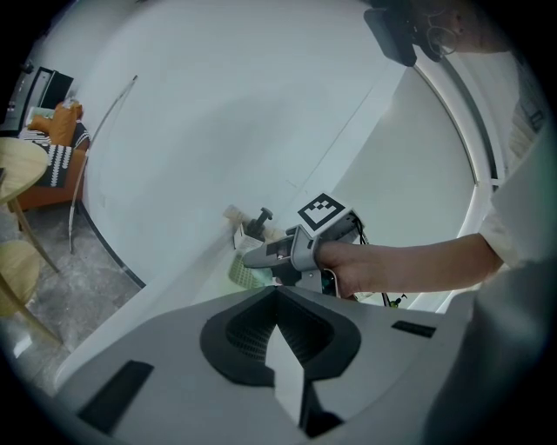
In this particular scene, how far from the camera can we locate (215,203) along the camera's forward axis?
446mm

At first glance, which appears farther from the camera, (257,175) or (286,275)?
(257,175)

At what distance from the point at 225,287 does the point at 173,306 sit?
3.68 inches

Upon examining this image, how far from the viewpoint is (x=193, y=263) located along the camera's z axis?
0.214 meters

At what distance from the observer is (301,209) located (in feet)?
0.658

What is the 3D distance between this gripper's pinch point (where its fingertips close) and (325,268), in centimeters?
7.1

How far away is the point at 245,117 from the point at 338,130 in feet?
1.076

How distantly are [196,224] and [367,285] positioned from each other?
0.541 metres

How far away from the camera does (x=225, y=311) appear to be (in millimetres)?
65

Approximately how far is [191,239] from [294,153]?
51.1 cm

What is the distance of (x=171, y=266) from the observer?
0.570 ft

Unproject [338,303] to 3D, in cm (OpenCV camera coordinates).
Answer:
(4.0, 5.4, 7.5)

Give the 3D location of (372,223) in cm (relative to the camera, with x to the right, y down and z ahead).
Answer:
(52.6, 0.7, 64.2)

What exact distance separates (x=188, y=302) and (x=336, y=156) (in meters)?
0.537

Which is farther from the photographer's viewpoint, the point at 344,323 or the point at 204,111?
the point at 204,111

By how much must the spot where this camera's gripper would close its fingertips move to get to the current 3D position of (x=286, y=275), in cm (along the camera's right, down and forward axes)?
(0.7, 3.5, 9.7)

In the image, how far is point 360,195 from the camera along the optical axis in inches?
24.11

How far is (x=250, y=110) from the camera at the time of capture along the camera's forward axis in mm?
374

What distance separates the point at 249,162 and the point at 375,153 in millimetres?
654

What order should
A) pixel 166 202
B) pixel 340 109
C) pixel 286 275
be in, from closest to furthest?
pixel 286 275 → pixel 340 109 → pixel 166 202

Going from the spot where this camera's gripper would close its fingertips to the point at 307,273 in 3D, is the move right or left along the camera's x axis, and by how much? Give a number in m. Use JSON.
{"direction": "right", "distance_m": 0.030}

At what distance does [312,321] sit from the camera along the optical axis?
0.065 metres

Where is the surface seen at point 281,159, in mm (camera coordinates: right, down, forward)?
(13, -211, 413)

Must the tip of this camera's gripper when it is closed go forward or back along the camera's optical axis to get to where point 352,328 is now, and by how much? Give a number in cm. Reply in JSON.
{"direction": "back", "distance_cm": 6.2}

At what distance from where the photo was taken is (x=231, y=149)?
40.6 centimetres

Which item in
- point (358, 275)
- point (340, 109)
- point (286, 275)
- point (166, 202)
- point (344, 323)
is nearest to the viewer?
point (344, 323)

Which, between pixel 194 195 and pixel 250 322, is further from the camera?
pixel 194 195
